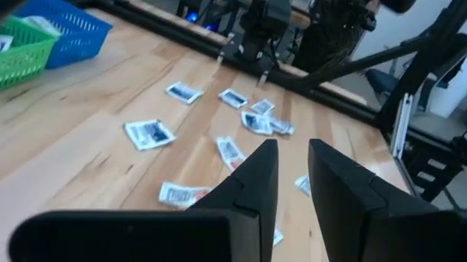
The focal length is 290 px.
Relative to the gripper, the green bin at x=8, y=68 is on the left.
In the gripper's forward direction, the gap from the tips to the green bin at x=8, y=68 measures 8.5 in.
